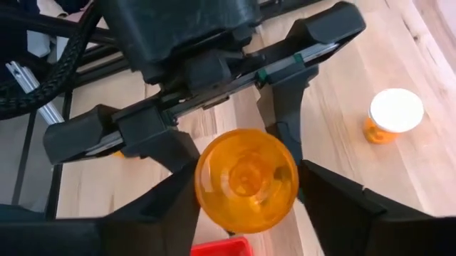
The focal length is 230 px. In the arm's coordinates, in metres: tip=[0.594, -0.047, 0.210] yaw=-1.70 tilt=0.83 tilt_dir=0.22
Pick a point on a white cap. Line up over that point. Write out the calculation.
White cap: at (396, 111)
Where the gripper would land: (253, 167)
Gap right in the picture ~ 0.110 m
Gap up in the picture ~ 0.079 m
Picture right, in the arm's axes = (cos(yaw), sin(yaw)) = (cos(-1.70), sin(-1.70)) = (-0.129, -0.992)
Picture up, in the arm's axes = (-sin(yaw), cos(yaw)) = (0.992, -0.129)
Move = gap right * picture right + gap up * picture up = 0.110 * (-0.129, -0.992) + 0.079 * (0.992, -0.129) = (0.064, -0.119) m
New position = tip + move = (0.594, -0.047) + (0.064, -0.119) = (0.658, -0.166) m
Length of the move = sqrt(0.064**2 + (-0.119)**2) = 0.135 m
Lined up before the move (within 0.02 m)? 0.135 >= 0.02, so no
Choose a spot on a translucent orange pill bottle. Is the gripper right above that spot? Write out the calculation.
Translucent orange pill bottle: at (246, 173)
Where the gripper would land: (253, 167)
Gap right in the picture ~ -0.003 m
Gap up in the picture ~ -0.003 m
Picture right, in the arm's axes = (cos(yaw), sin(yaw)) = (cos(-1.70), sin(-1.70)) = (-0.129, -0.992)
Picture up, in the arm's axes = (-sin(yaw), cos(yaw)) = (0.992, -0.129)
Move = gap right * picture right + gap up * picture up = -0.003 * (-0.129, -0.992) + (-0.003) * (0.992, -0.129) = (-0.003, 0.003) m
New position = tip + move = (0.594, -0.047) + (-0.003, 0.003) = (0.591, -0.044) m
Length of the move = sqrt((-0.003)**2 + 0.003**2) = 0.004 m
Lined up (within 0.02 m)? 0.004 < 0.02, so yes
